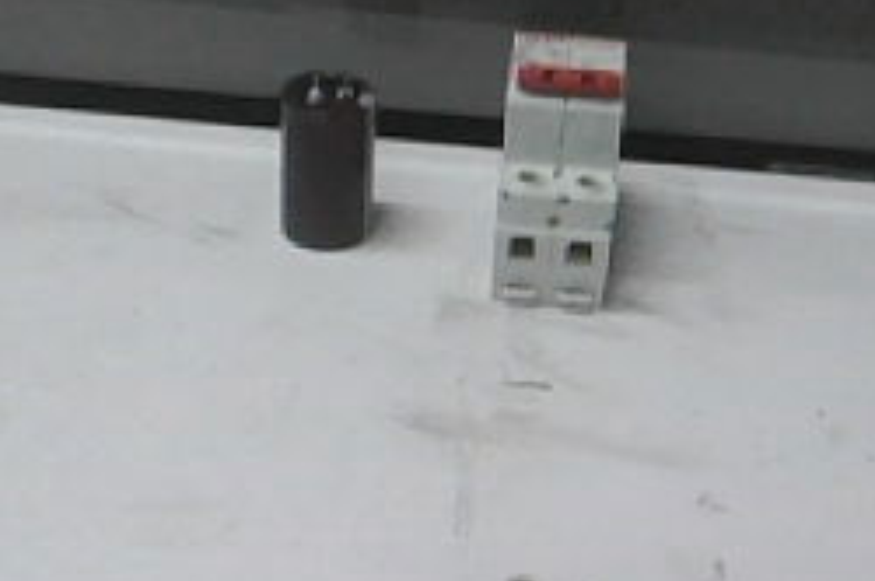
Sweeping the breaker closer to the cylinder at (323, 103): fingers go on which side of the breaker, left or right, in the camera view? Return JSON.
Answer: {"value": "right"}
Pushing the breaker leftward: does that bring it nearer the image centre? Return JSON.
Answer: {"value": "yes"}
